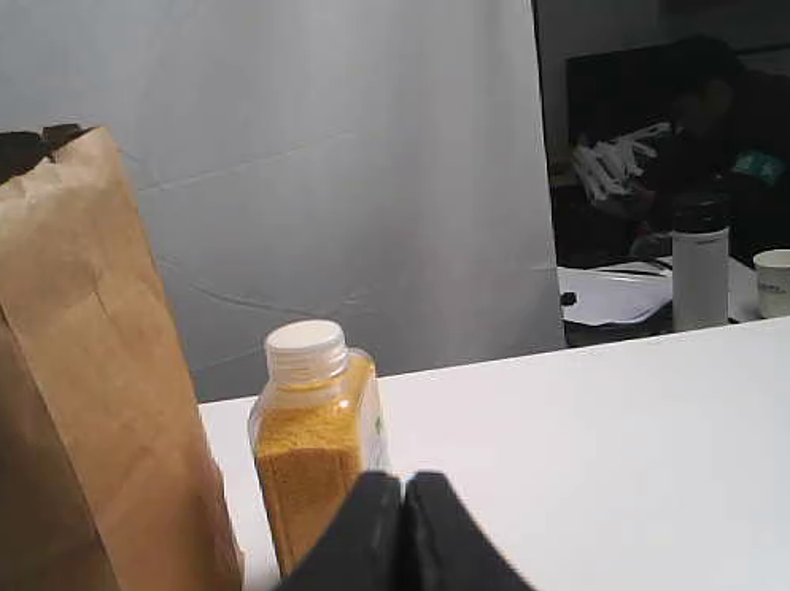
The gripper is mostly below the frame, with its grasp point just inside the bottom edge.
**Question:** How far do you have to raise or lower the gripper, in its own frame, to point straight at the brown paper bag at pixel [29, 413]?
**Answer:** 4.7 cm down

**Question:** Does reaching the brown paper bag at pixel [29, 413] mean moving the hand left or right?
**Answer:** Left

